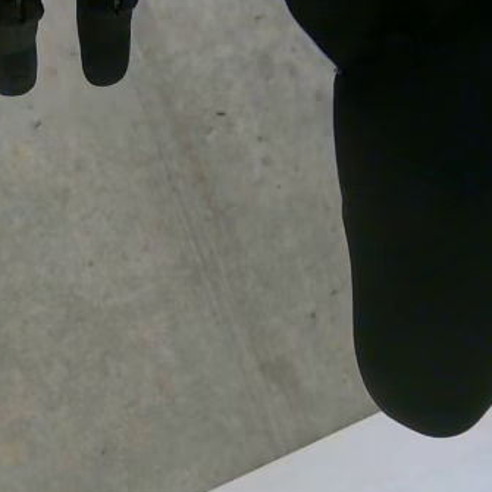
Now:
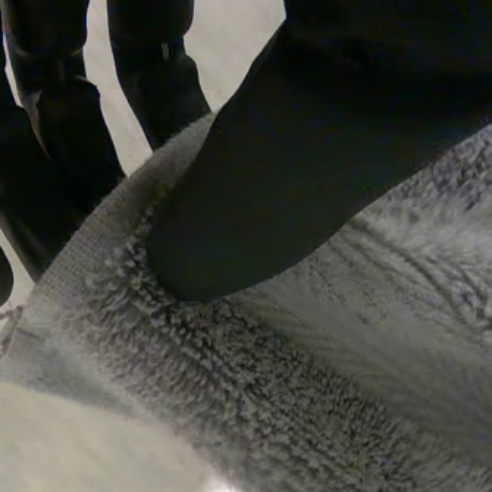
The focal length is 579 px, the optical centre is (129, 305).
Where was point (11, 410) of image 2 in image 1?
[113, 337]
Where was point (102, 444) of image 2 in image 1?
[181, 392]
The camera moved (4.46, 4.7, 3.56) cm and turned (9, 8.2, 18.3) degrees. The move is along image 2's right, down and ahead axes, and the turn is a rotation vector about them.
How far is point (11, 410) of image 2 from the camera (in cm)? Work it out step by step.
Match in image 1: (113, 337)
Lens distortion: small
Without the rotation = (113, 337) rotated by (-9, -8.2, -18.3) degrees = (55, 446)
Parallax in x = 55 - 11 = 44 px
Pixels from centre = 55 - 129 = -74 px
Depth = (focal length · move right - pixels from centre · move ahead) / parallax = (579 · 4.46 - (-74) · 3.56) / 44 = (2582.34 - (-263.44)) / 44 = 2845.78 / 44 = 64.7 cm
